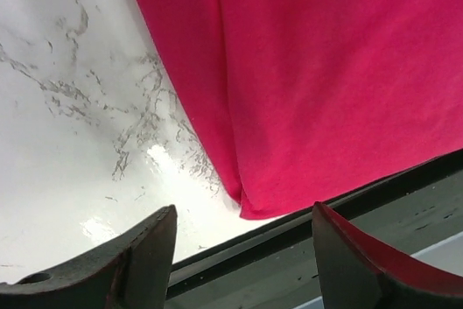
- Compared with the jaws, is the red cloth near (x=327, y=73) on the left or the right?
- right
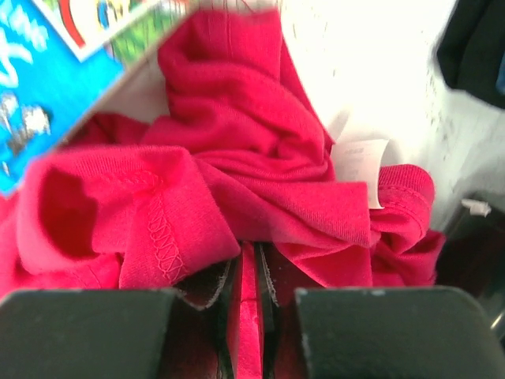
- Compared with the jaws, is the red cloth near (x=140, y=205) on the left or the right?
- left
